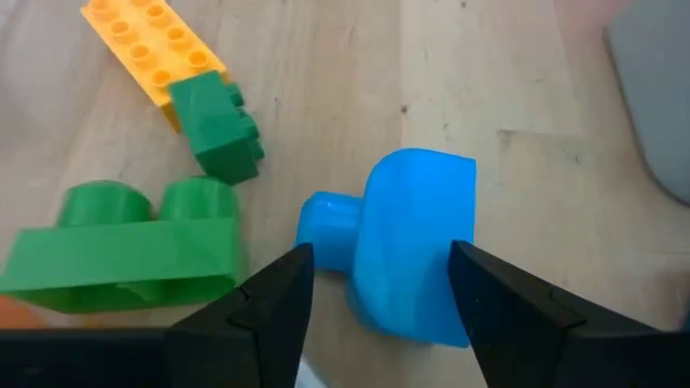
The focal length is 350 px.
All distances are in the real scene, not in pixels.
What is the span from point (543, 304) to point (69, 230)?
113mm

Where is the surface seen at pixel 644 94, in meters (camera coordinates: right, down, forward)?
(0.138, -0.047, 0.160)

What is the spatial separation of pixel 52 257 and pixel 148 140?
58 millimetres

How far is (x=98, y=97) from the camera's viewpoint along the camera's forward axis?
0.137m

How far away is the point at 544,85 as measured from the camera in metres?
0.158

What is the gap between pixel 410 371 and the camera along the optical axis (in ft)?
0.378

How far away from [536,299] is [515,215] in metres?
0.077

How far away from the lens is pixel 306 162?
136 mm

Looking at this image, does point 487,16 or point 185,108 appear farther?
point 487,16

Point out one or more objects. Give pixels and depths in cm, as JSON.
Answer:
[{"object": "green brick", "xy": [119, 243], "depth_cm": 9.1}, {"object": "yellow brick", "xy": [151, 44], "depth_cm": 12.5}, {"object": "blue toy", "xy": [414, 253], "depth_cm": 9.9}]

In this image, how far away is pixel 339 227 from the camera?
0.107 metres

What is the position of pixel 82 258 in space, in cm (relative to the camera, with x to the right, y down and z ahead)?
(-6.8, 1.6, 8.8)

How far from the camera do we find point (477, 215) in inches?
5.32

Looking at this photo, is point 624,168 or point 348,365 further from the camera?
point 624,168

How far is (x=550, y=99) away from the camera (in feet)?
0.512

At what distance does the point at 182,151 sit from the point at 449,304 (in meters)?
0.109

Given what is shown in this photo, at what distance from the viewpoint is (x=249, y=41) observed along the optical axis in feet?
0.498

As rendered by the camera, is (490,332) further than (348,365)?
No
